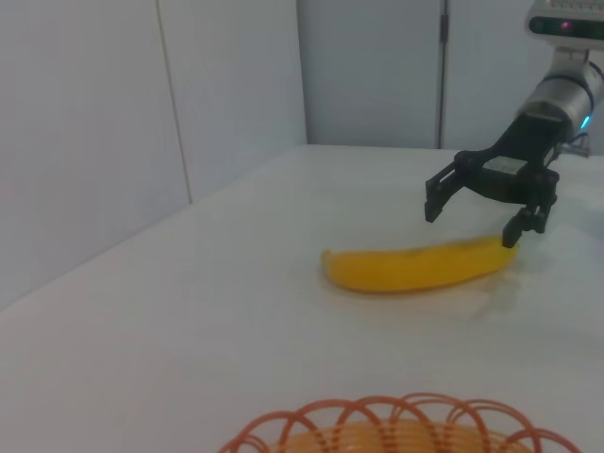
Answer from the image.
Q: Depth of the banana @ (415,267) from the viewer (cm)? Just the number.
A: 51.0
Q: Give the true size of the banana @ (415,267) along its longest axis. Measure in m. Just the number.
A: 0.174
